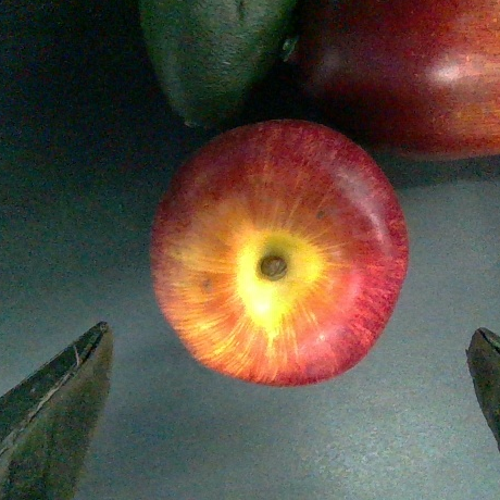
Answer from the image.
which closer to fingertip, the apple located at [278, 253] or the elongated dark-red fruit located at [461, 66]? the apple
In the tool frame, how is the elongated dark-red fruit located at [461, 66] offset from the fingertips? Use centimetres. right 4.8 centimeters, up 5.3 centimeters, forward 4.8 centimeters
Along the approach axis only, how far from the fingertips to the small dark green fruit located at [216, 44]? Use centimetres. 6.2 centimeters
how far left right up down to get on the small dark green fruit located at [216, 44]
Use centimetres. left 1.9 centimeters, up 5.7 centimeters
